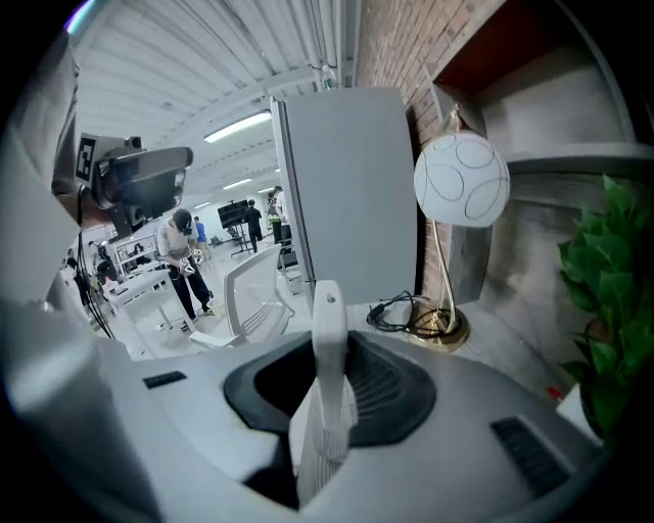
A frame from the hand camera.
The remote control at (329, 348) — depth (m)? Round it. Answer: The depth is 0.09 meters.
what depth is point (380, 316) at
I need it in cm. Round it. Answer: Maybe 38 centimeters.
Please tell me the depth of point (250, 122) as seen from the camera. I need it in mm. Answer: Approximately 1770 millimeters.
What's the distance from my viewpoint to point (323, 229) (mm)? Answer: 656 millimeters.
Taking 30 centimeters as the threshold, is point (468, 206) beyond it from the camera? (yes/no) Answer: no
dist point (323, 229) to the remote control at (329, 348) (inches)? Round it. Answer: approx 23 inches
